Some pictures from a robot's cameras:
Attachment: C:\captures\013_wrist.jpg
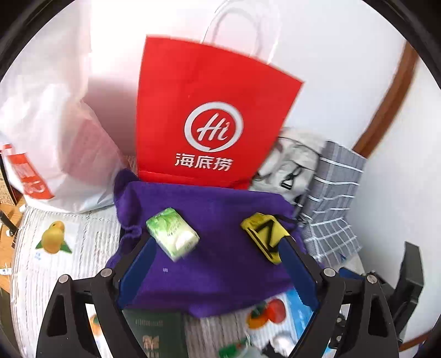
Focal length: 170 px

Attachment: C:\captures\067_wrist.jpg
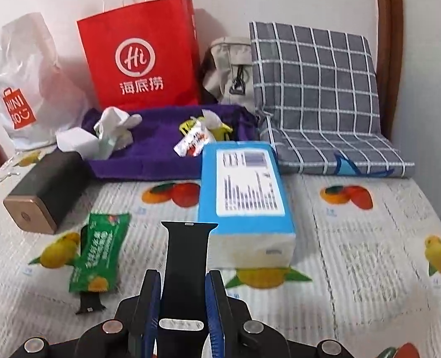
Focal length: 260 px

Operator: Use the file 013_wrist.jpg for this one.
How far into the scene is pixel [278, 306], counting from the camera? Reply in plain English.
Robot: Estimated at 24.2 centimetres.
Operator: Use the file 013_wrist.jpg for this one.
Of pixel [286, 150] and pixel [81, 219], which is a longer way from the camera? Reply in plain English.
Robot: The farther one is pixel [286, 150].
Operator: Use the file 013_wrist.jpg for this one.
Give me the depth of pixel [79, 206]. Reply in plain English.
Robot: Close to 20.5 centimetres.
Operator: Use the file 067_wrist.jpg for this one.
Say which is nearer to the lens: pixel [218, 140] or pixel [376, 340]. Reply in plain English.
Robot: Pixel [376, 340] is closer.
